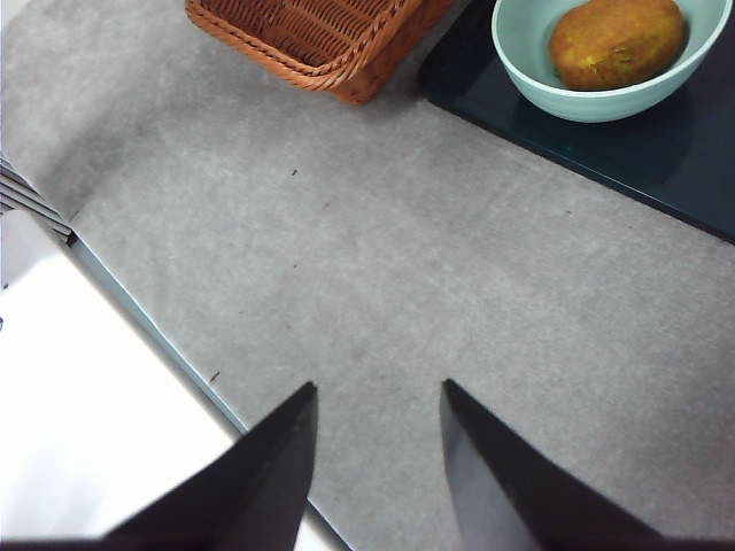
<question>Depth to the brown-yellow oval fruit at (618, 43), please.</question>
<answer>roughly 29 centimeters</answer>
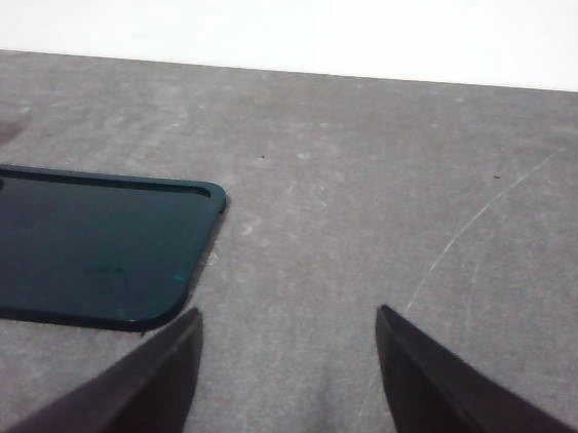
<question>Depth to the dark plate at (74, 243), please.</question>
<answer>roughly 33 centimeters</answer>
